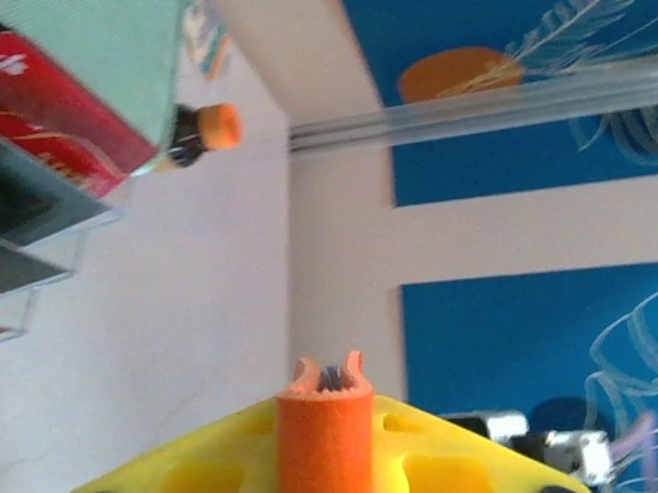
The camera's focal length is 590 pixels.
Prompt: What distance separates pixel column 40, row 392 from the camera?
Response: It's 32.7 cm away.

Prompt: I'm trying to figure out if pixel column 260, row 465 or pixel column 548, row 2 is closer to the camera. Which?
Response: Pixel column 260, row 465 is closest.

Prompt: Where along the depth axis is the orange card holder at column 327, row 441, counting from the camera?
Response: Roughly 5.9 cm.

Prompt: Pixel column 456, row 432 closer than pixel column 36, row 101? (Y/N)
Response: Y.

